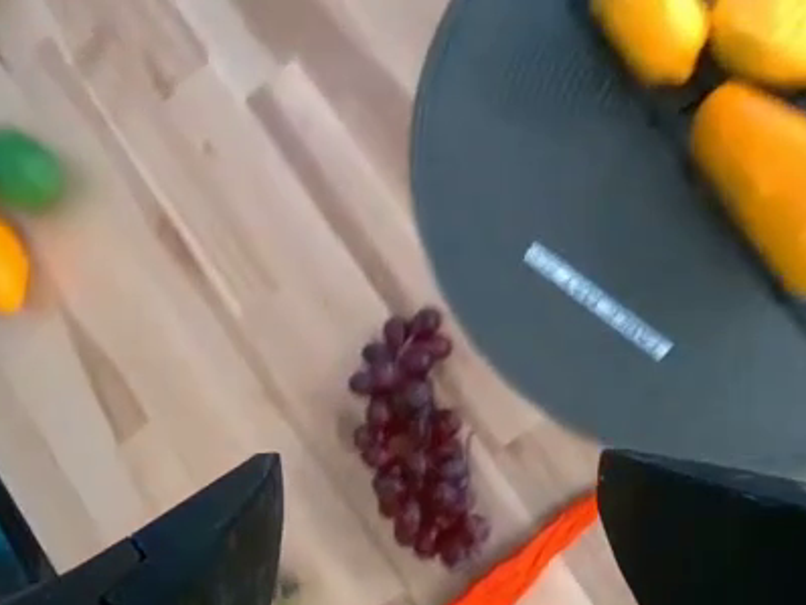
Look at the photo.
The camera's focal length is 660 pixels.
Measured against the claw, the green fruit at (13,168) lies left.
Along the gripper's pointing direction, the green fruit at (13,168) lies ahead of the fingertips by 350 mm.
